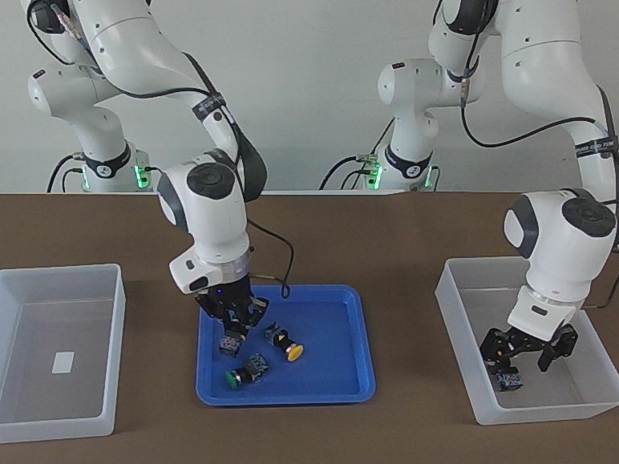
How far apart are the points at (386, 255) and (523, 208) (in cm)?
40.4
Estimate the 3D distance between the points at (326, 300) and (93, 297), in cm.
49.6
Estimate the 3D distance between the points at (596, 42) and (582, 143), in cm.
119.1
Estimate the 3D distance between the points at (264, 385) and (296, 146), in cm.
123.7
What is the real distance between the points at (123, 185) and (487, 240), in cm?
94.1
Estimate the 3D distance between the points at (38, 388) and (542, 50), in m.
1.010
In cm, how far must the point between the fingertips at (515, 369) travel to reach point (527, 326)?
20.7
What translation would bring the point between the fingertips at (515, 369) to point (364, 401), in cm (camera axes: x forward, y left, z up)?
2.2, 27.3, -6.5
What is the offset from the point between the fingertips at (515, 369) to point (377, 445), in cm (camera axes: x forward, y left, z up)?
-2.4, 25.9, -13.3
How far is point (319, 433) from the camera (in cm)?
88.7
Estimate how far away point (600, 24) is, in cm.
157.0
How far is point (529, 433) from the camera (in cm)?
89.8
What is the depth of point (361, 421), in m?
0.903
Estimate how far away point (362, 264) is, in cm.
112.3
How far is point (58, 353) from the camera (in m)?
0.969
